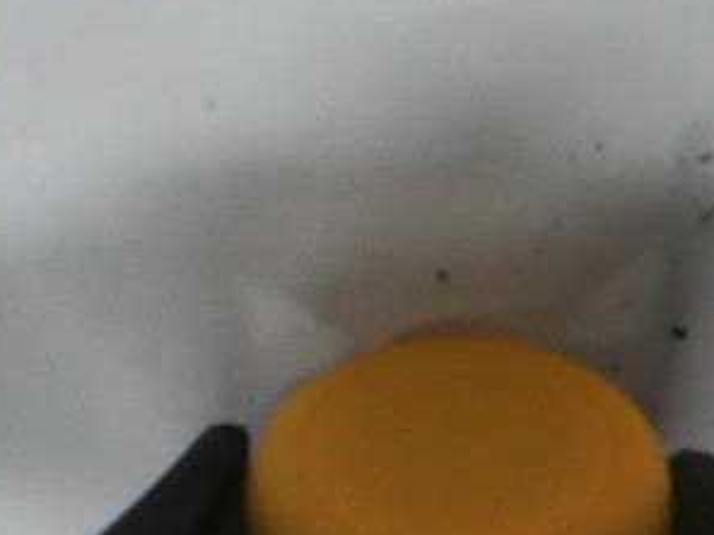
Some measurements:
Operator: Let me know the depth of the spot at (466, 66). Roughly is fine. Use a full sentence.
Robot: The depth of the spot at (466, 66) is 108 millimeters.
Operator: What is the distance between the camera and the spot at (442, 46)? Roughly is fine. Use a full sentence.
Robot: The z-distance from the camera to the spot at (442, 46) is 108 millimeters.
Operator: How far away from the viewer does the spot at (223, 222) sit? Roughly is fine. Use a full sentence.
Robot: Seen from the camera, the spot at (223, 222) lies at a depth of 115 millimeters.
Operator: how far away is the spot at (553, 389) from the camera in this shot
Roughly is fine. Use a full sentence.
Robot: The depth of the spot at (553, 389) is 111 millimeters.
